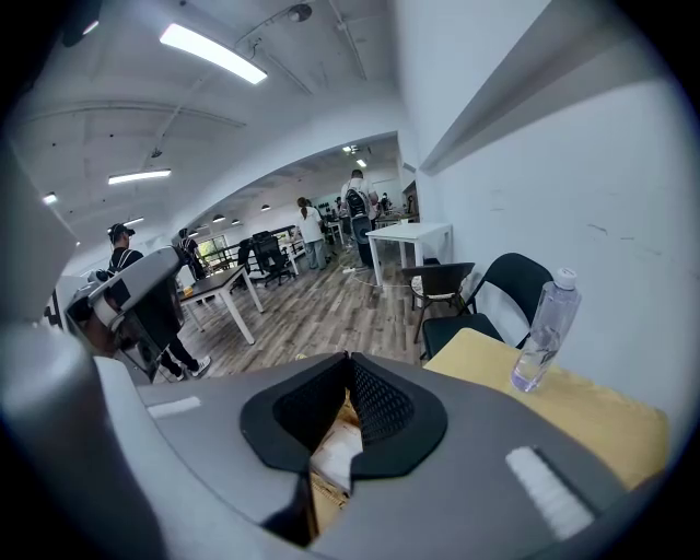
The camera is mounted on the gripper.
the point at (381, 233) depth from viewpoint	1.83 meters.
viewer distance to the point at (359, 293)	2.16 meters.
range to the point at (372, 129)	1.97 meters.
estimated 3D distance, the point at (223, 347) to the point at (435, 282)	2.30 meters.
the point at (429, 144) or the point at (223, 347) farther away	The point at (223, 347).
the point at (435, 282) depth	1.01 meters.
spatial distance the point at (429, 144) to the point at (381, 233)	1.03 meters.
